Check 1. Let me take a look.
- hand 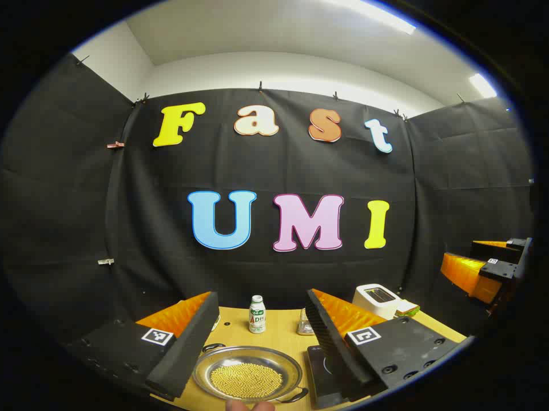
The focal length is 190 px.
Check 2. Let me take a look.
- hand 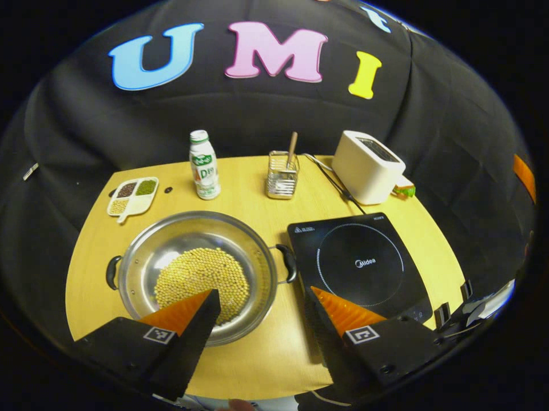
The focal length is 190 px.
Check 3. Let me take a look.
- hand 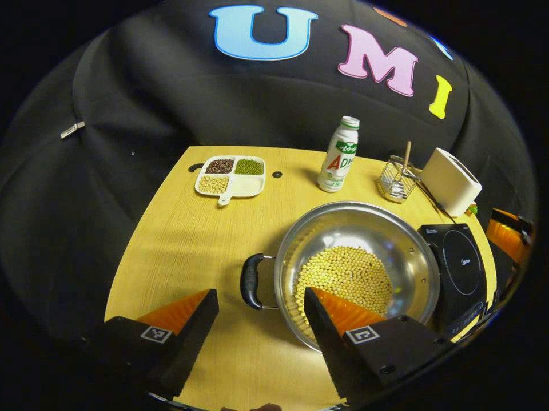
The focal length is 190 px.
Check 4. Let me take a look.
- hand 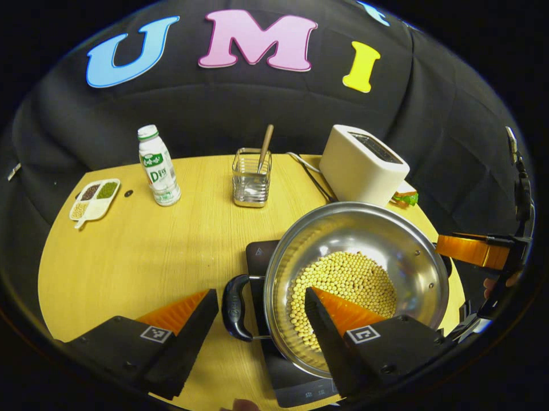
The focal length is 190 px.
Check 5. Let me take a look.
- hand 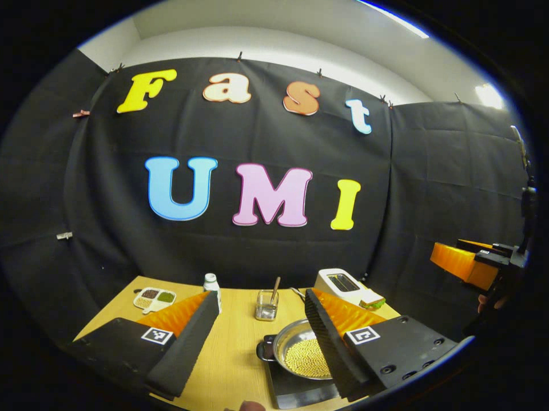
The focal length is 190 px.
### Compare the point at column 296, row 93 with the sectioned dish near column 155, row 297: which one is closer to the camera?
The sectioned dish near column 155, row 297 is the nearer one.

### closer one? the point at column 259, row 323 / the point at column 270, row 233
I'd say the point at column 259, row 323.

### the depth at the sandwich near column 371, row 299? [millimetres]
Approximately 533 mm.

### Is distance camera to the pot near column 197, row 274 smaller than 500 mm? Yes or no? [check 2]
yes

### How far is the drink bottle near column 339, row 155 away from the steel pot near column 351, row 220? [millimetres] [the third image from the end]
Close to 153 mm.

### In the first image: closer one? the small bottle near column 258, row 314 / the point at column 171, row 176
It looks like the small bottle near column 258, row 314 is nearer.

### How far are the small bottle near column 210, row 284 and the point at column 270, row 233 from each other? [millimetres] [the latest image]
389 mm or so.

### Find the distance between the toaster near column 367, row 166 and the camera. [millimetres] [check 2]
Depth: 422 mm.

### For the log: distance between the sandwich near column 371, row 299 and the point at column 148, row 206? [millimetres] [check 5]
Just about 1013 mm.

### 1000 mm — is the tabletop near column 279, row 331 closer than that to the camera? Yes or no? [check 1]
yes

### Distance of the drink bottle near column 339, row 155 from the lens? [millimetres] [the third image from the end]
It's about 349 mm away.

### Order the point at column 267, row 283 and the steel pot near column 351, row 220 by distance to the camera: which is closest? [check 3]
The point at column 267, row 283 sits closer.

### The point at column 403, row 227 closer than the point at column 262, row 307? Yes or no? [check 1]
no

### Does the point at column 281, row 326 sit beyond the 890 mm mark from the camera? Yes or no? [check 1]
no

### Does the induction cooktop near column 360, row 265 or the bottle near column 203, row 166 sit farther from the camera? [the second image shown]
It would be the bottle.

